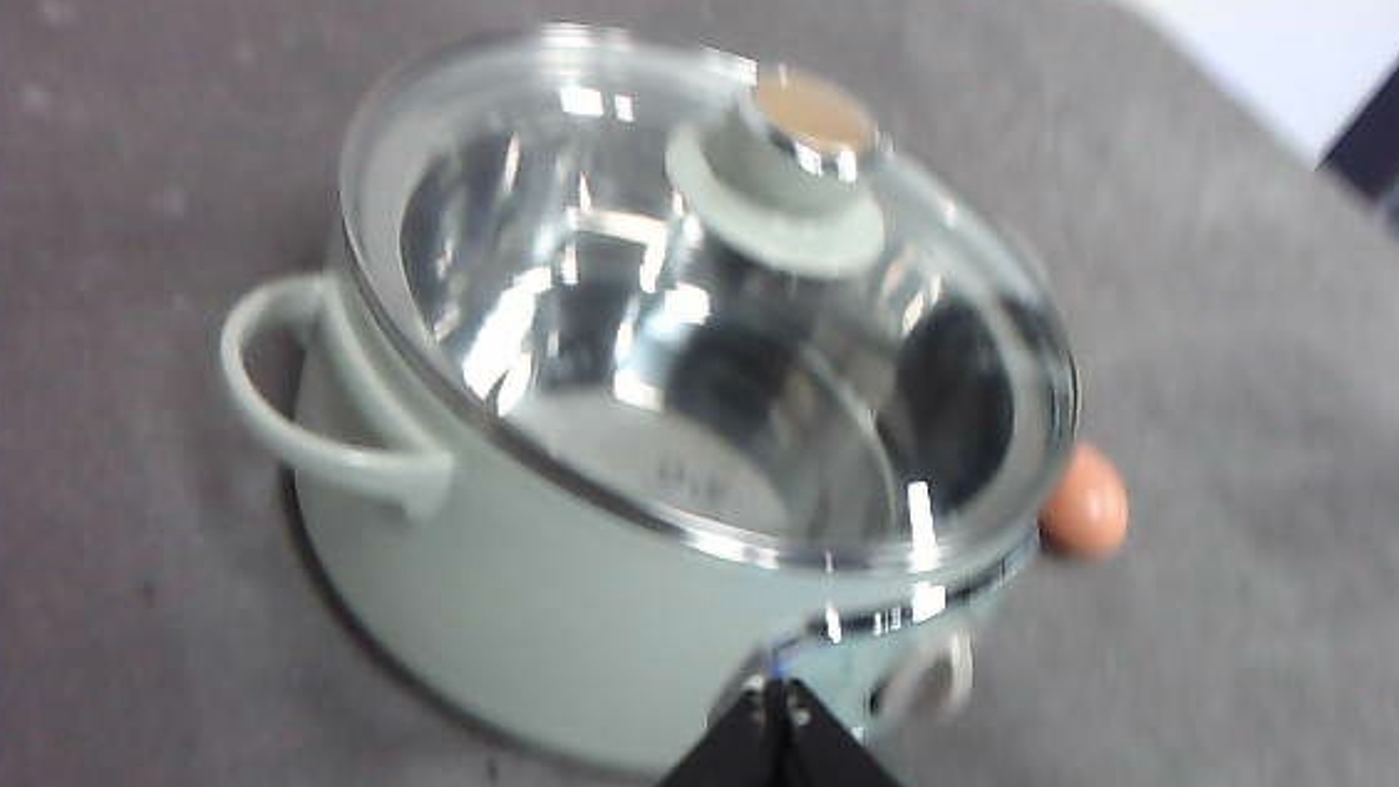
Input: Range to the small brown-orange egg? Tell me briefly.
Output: Somewhere near 528 millimetres.
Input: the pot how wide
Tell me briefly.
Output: It's about 208 millimetres across.
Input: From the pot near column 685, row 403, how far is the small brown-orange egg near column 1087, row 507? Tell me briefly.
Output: 196 millimetres or so.
